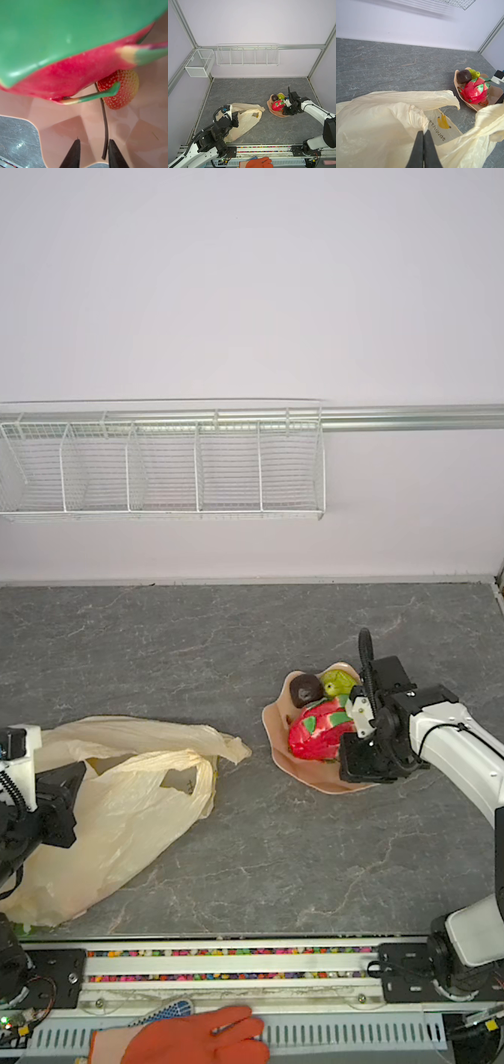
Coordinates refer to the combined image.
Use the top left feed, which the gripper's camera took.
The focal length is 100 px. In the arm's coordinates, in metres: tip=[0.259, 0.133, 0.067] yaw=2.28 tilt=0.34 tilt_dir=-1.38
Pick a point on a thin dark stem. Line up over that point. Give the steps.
Thin dark stem: at (106, 133)
Going straight down, the gripper lands at: (100, 124)
Offset right in the image ≈ 0.008 m
Offset up in the image ≈ -0.007 m
Image right, in the arm's axes = (cos(yaw), sin(yaw)) = (cos(2.28), sin(2.28)) = (-0.651, 0.759)
Image up, in the arm's axes = (-sin(yaw), cos(yaw)) = (-0.759, -0.651)
Move = offset right · image right + offset up · image up = 0.008 · (-0.651, 0.759) + (-0.007) · (-0.759, -0.651) = (0.000, 0.011) m
Target = tip + move = (0.259, 0.133) + (0.000, 0.011) = (0.259, 0.144) m
Distance to move = √(0.000² + 0.011²) = 0.011 m
Lined up already (within 0.02 m)? 0.011 < 0.02, so yes
